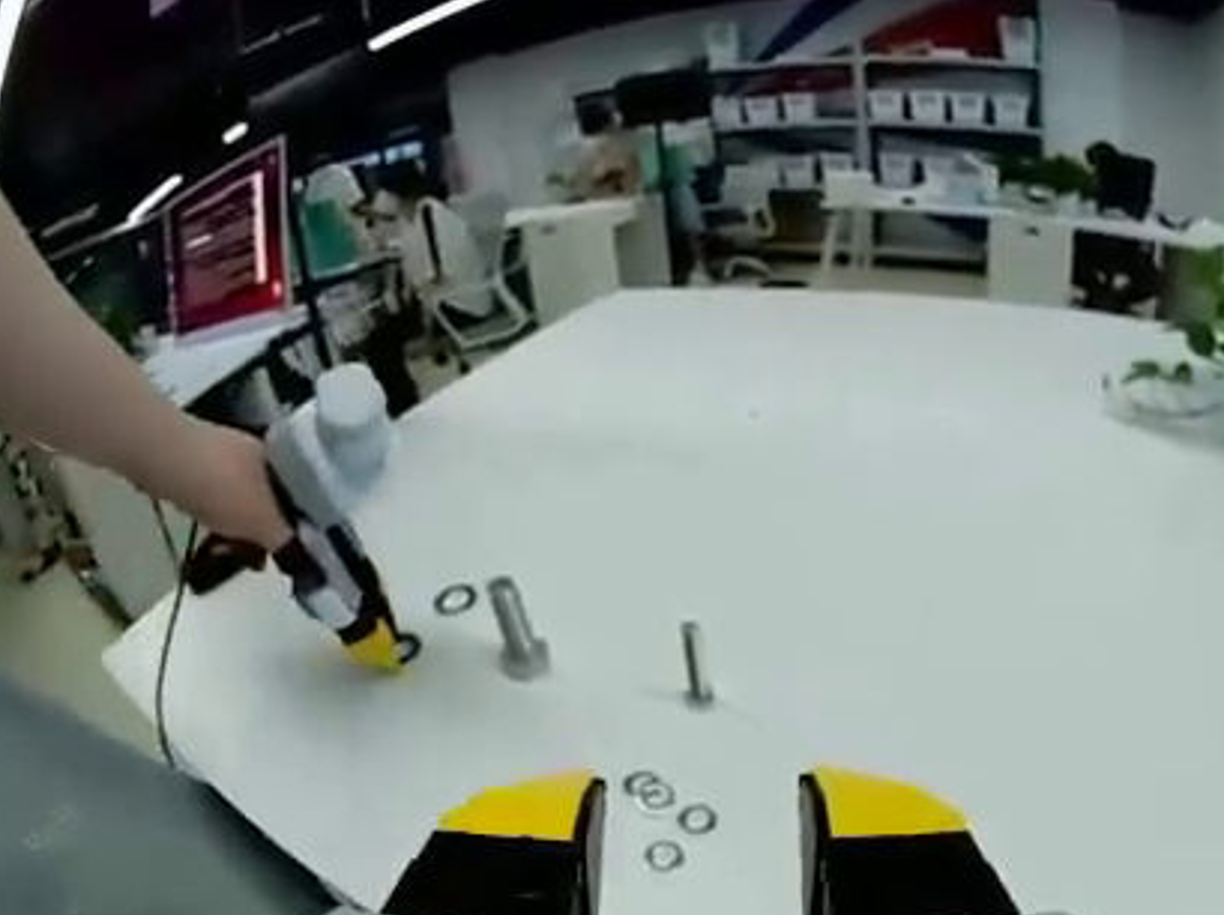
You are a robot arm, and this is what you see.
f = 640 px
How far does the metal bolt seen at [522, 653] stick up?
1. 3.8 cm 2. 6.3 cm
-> 2
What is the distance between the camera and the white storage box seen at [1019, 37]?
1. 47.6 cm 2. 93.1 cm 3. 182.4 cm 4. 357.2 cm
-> 4
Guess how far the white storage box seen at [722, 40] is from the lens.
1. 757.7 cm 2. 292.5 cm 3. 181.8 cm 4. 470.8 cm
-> 4
